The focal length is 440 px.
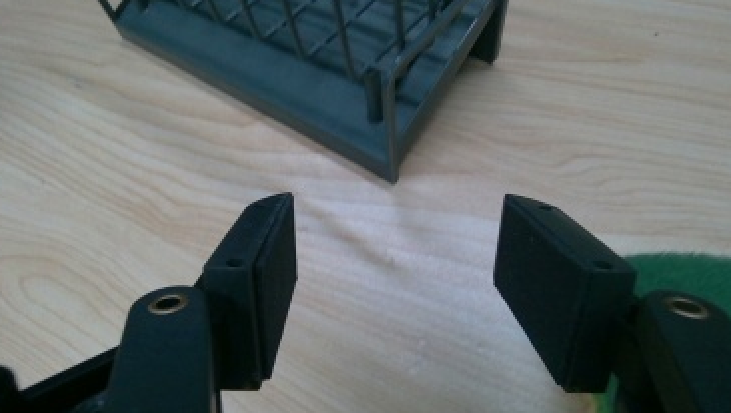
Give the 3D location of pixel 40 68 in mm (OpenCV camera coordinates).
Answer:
(-217, -92, 287)

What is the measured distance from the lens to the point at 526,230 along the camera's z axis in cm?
9.3

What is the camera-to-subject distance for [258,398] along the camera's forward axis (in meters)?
0.155

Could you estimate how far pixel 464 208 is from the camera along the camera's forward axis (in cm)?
18.5

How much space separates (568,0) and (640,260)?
0.166 meters

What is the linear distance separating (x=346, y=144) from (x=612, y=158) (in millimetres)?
116

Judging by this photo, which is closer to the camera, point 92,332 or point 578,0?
point 92,332

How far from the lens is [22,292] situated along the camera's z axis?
19.3 cm

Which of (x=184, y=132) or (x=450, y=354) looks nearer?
(x=450, y=354)

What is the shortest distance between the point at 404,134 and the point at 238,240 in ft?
0.382

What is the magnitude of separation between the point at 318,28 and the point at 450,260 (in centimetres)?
13.6

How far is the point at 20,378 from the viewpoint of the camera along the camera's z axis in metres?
0.171

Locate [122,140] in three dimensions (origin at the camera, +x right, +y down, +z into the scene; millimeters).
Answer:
(-134, -36, 237)

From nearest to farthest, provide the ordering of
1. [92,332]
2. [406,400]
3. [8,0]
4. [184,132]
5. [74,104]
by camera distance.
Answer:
[406,400], [92,332], [184,132], [74,104], [8,0]

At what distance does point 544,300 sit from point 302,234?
0.121 metres

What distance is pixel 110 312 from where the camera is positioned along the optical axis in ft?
0.595

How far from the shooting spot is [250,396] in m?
0.155

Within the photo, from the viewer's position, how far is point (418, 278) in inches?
6.73

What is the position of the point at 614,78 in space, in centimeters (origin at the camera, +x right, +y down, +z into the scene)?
(12.2, -6.3, 21.3)

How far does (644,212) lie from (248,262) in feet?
0.541

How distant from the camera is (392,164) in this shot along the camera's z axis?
187mm

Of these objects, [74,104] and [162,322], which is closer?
[162,322]

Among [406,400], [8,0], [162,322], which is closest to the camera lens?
[162,322]
